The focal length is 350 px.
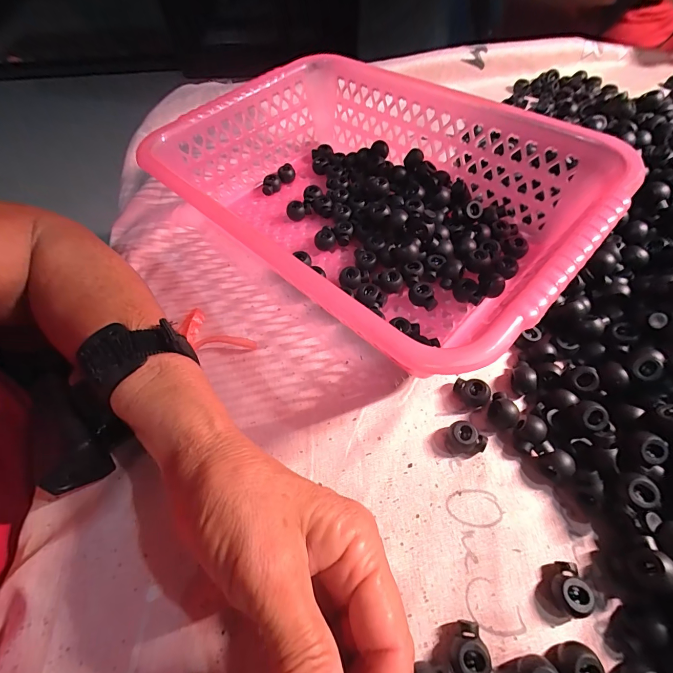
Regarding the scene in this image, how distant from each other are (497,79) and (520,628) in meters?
0.548

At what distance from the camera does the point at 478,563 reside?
0.616 feet

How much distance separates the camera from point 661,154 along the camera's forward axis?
0.272 m

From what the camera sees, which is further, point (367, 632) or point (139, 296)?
point (139, 296)

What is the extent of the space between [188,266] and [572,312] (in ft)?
0.987

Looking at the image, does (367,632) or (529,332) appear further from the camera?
(529,332)

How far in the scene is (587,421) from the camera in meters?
0.201

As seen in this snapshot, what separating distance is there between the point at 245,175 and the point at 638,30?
2.075 ft

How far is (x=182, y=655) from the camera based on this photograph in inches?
6.68

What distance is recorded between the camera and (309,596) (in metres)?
0.131

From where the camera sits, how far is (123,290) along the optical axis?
0.217m

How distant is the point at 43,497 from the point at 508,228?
14.59 inches

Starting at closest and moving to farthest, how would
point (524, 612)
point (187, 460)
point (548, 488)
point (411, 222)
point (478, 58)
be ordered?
point (187, 460) < point (524, 612) < point (548, 488) < point (411, 222) < point (478, 58)

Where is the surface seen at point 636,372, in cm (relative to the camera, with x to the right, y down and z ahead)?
(17.5, 2.1, 20.5)

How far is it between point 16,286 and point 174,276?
0.103 m

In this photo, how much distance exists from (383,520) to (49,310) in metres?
0.239

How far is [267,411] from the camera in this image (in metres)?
0.234

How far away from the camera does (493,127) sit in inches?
10.47

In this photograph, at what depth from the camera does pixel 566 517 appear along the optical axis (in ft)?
0.645

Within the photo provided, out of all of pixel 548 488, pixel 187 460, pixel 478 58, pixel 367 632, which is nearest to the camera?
pixel 367 632

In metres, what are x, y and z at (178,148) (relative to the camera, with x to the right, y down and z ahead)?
(-0.132, -0.157, 0.289)

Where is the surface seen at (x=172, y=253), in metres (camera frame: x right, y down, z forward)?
(-0.148, -0.074, 0.311)
